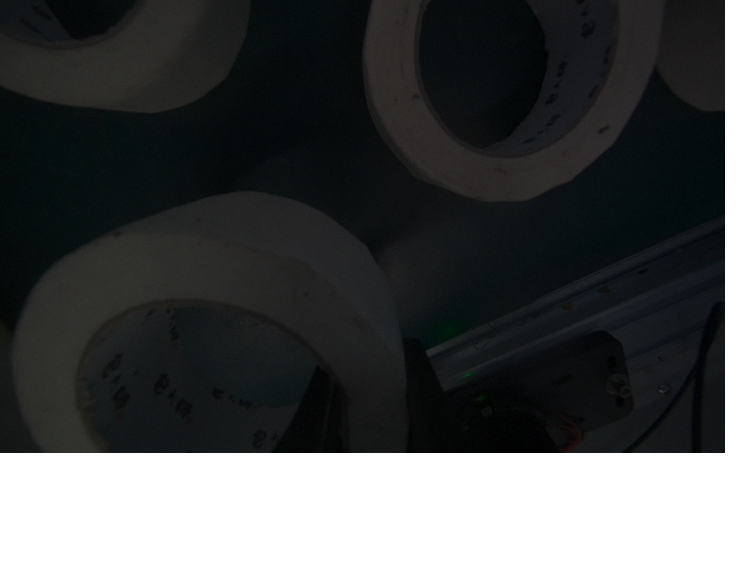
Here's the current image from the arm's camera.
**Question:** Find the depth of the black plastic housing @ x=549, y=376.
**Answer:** 18.1 centimeters

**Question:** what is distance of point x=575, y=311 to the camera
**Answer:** 17.7 centimeters

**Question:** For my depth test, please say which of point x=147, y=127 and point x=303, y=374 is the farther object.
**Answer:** point x=303, y=374

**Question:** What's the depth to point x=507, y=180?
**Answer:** 11.1 centimeters

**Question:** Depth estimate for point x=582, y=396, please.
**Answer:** 18.8 centimeters

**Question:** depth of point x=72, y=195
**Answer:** 13.8 centimeters

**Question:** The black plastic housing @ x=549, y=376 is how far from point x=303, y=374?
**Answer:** 17.5 centimeters

